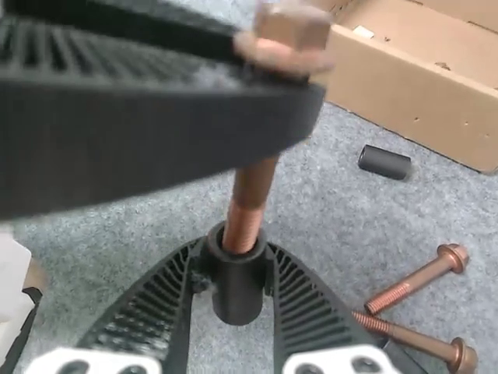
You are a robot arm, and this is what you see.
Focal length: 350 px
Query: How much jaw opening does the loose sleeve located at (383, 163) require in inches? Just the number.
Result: 0.7
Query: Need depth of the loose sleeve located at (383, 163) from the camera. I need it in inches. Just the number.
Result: 10.1
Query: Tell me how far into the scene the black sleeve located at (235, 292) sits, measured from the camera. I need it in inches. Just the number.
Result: 4.6
